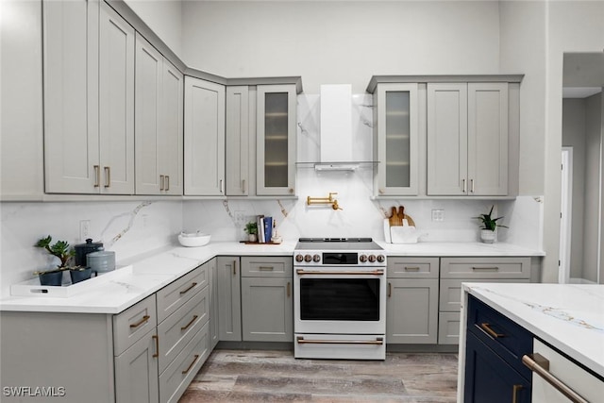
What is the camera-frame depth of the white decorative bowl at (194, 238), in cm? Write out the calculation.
Edge pixels: (177, 239), (211, 238)
Real size across the line of sight: about 32.1 cm
Size in the image = sqrt((211 - 177)^2 + (239 - 238)^2) = 34 px
Focal length: about 310 px
Distance = focal length * real size / size in the image = 310 * 32.1 / 34 = 292.7 cm
